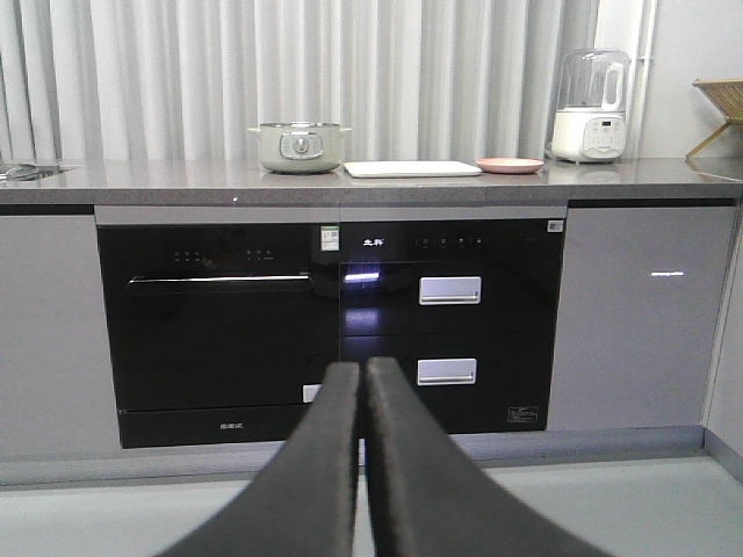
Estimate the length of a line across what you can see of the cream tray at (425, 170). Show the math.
Actual size ≈ 39.0 cm
Edges: (345, 170), (482, 170)
Size in pixels = 482 − 345 = 137 px
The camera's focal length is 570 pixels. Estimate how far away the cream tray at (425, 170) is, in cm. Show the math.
Distance from the camera = focal length × actual size / size in pixels = 570 × 39.0 / 137 = 162.3 cm
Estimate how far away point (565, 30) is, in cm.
201.9
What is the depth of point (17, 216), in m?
1.356
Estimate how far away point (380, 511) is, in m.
0.096
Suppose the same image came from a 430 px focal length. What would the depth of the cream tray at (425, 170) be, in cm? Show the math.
Distance from the camera = focal length × actual size / size in pixels = 430 × 39.0 / 137 = 122.4 cm
